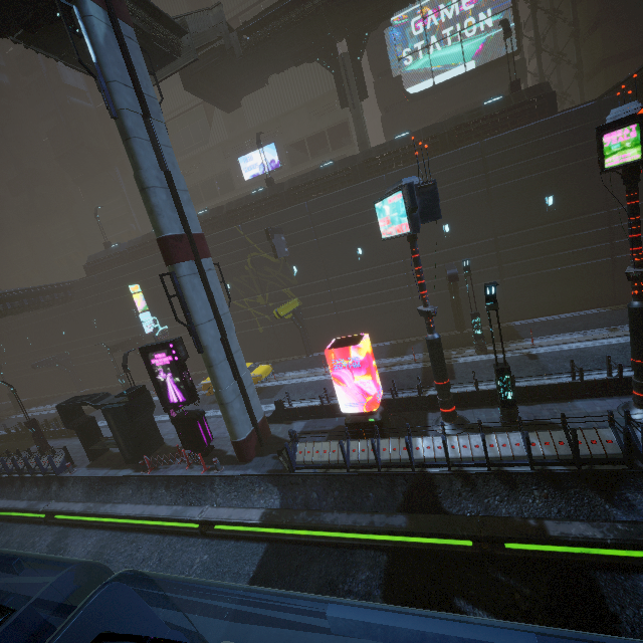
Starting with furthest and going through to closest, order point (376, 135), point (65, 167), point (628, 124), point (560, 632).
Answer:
1. point (376, 135)
2. point (65, 167)
3. point (628, 124)
4. point (560, 632)

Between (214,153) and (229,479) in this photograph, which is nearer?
(229,479)

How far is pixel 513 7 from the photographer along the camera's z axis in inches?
997

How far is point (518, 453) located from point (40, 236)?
7192 cm

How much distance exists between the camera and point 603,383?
1218 cm

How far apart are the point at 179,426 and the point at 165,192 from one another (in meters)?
10.8

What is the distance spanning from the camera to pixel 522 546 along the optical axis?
28.5 ft

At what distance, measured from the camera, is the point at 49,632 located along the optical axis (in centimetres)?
491

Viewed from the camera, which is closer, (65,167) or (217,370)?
(217,370)

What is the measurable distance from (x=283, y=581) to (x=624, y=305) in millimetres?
23910

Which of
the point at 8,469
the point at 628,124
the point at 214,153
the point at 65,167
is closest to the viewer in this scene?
the point at 628,124

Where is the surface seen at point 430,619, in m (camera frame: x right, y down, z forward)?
(1.04, 2.84, 3.06)

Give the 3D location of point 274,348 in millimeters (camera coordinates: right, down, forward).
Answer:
(-4207, 2398, 28953)

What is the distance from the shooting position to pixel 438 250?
74.6 feet

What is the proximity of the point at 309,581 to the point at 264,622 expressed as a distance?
1.52 m

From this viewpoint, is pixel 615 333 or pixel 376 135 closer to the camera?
pixel 615 333

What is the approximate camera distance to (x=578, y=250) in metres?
19.9

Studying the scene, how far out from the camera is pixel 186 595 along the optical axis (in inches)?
403

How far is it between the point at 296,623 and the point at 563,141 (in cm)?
2571

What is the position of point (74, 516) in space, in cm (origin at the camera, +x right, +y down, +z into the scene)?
(-1190, 943, 1551)

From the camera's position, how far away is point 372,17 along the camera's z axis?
22.8m

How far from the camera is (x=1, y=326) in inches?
1571

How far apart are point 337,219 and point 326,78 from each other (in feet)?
71.5
